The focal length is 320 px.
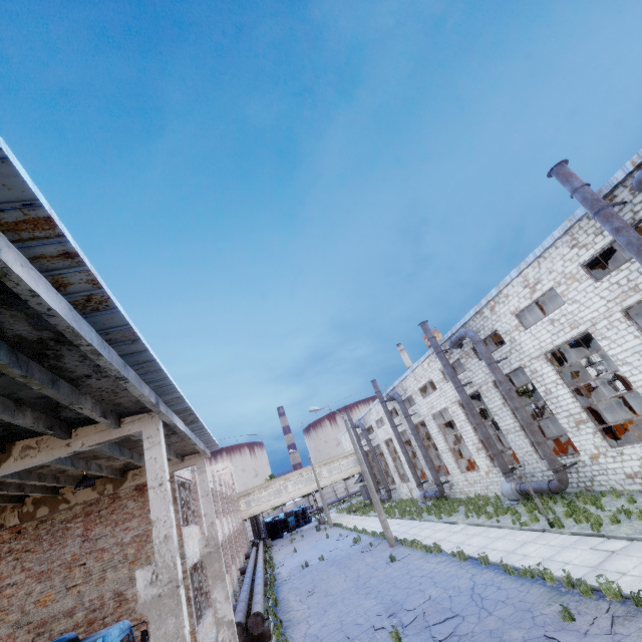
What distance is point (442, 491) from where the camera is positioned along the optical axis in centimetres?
2817

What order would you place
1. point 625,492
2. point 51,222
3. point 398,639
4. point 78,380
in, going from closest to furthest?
point 51,222, point 78,380, point 398,639, point 625,492

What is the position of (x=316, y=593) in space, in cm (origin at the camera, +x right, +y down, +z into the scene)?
(-25, 1530, 1803)

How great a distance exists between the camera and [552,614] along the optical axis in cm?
855

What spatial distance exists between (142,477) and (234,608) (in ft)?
32.3

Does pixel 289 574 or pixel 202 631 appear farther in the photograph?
pixel 289 574

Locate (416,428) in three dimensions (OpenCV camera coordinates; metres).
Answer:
(9.98, 11.23, 33.44)

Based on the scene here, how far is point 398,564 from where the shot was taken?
57.0ft

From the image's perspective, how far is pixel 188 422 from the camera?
9.76 meters

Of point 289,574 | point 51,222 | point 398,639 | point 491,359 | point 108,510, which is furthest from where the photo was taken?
point 289,574

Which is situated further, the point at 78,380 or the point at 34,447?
the point at 34,447

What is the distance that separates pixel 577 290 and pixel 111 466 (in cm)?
2121

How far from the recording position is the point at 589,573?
984cm

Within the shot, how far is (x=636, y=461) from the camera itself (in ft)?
47.1

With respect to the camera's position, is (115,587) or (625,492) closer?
(115,587)

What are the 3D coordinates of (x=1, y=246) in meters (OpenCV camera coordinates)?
(-2.88, -0.67, 2.89)

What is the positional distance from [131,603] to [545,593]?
14.0 meters

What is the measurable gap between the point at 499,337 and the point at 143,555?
30.0 m

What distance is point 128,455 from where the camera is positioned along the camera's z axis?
412 inches

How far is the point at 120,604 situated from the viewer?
38.4 ft

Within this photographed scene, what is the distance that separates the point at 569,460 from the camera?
17.4m

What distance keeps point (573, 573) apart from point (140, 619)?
48.6 ft

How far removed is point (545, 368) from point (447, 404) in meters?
10.0
